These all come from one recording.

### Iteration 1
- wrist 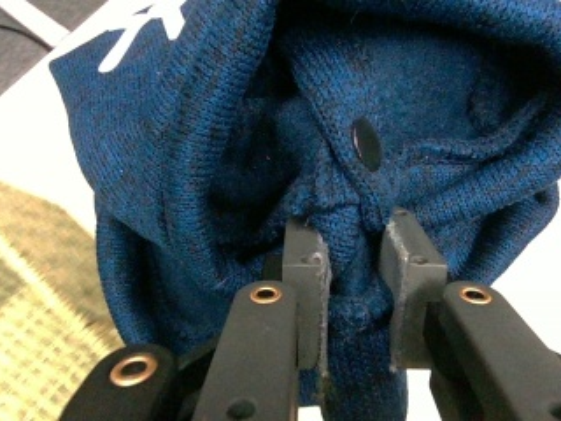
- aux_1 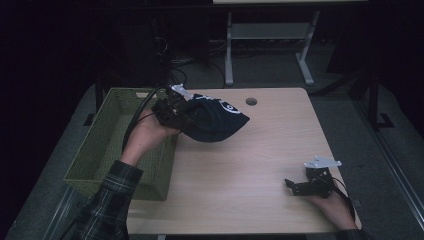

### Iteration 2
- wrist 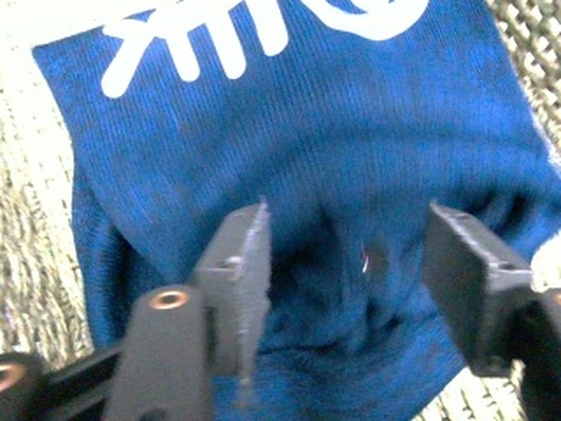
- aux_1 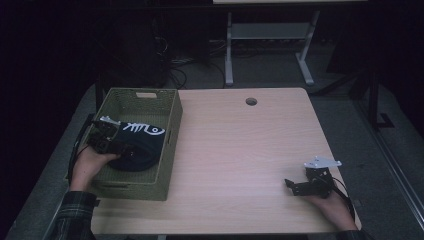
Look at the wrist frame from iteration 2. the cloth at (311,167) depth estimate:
14.9 cm.
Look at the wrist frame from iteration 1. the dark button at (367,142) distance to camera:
8.7 cm.
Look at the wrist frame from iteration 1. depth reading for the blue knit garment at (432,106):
9.4 cm.
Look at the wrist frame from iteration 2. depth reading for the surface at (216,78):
16.3 cm.
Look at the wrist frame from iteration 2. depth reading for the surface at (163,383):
5.4 cm.
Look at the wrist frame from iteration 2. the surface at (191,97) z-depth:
16.4 cm.
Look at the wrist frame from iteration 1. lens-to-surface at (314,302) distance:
7.8 cm.
